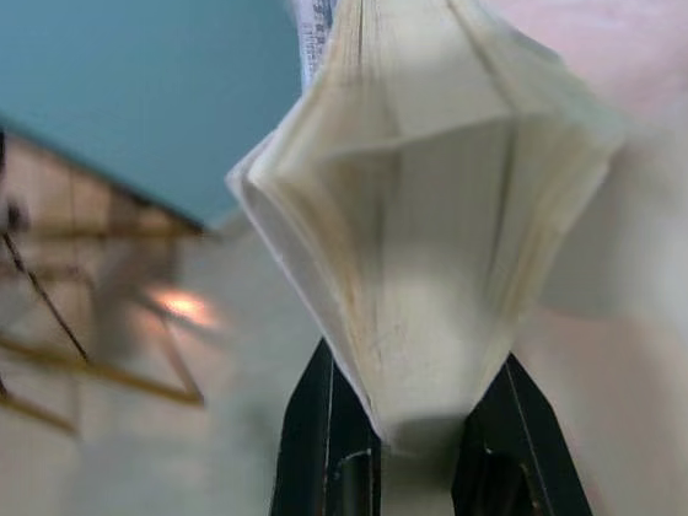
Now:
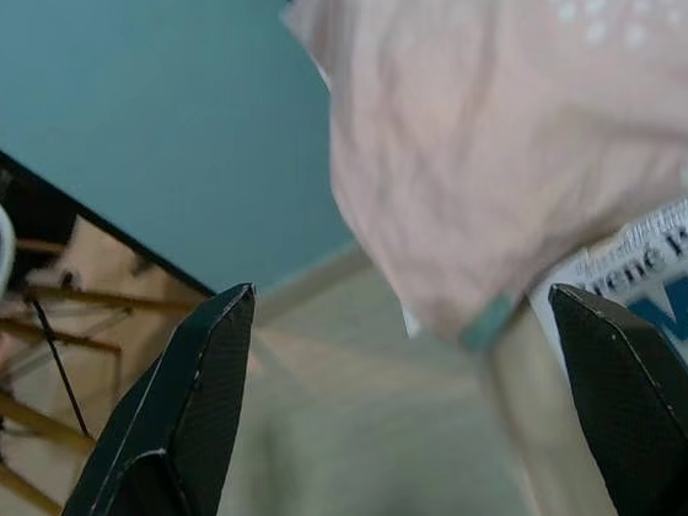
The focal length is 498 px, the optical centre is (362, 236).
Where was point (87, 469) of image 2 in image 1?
on the gripper
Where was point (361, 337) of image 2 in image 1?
hidden
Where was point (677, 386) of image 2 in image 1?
on the gripper
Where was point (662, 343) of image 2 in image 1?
on the gripper
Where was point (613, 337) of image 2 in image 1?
on the gripper
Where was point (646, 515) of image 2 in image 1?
on the gripper
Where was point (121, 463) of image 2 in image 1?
on the gripper
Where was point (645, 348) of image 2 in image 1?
on the gripper
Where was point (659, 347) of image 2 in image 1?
on the gripper
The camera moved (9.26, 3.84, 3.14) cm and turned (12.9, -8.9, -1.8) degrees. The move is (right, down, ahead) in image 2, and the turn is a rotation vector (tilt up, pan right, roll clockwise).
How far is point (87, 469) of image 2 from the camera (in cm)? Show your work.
In image 1: it moves with the camera, so can't triangulate
Depth ≈ 6.6 cm
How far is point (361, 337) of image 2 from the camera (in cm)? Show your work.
In image 1: hidden, so can't triangulate
Depth ≈ 86.3 cm
